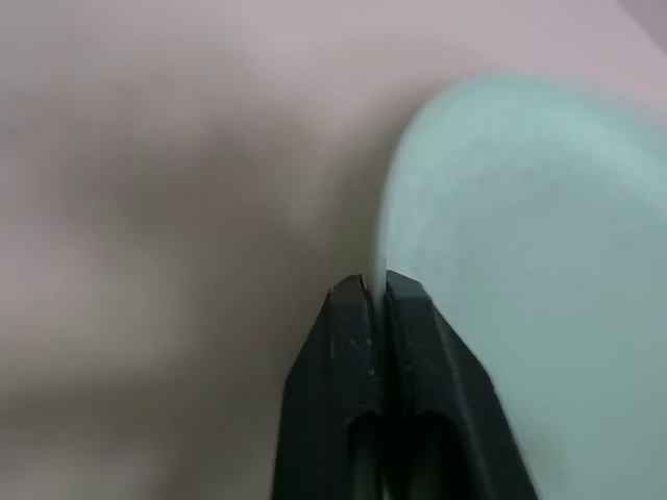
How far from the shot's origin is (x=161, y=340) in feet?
0.290

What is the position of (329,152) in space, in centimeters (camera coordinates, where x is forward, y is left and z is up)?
(12.5, 0.1, 3.0)

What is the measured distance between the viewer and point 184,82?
0.113 metres

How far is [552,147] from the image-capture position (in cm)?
16.0

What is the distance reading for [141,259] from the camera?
0.094 meters

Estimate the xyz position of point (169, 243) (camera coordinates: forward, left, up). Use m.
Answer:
(0.098, 0.039, 0.002)

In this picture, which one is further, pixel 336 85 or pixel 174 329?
pixel 336 85

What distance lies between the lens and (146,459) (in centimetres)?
7.7

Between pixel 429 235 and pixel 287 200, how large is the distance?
1.70 inches

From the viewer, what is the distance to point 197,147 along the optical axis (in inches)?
4.29

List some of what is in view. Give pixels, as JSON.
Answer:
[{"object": "green plate", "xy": [520, 261]}]

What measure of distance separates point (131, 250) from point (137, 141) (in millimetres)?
29

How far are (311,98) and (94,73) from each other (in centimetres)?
5.9

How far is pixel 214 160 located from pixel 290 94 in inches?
1.36

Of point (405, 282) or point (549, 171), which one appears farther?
point (549, 171)

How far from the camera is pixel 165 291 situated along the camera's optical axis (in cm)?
9.3

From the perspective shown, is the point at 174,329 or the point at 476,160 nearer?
the point at 174,329

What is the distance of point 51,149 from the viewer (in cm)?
9.4
